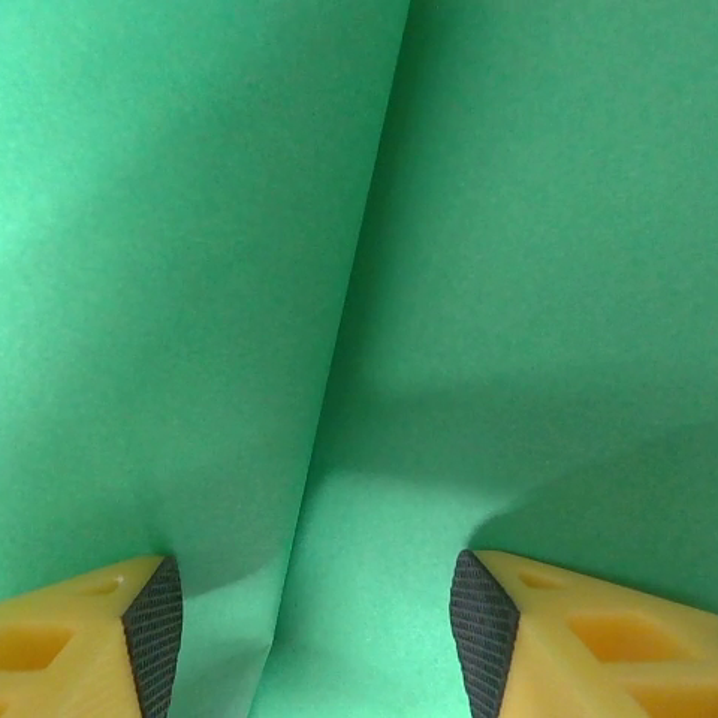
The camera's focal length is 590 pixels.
### Gripper needs to face the green sheet located at (x=129, y=187). What's the shift across and up/down?
A. right 2 centimetres; up 6 centimetres
B. left 2 centimetres; down 6 centimetres
C. left 2 centimetres; up 6 centimetres
D. right 2 centimetres; down 6 centimetres
C. left 2 centimetres; up 6 centimetres

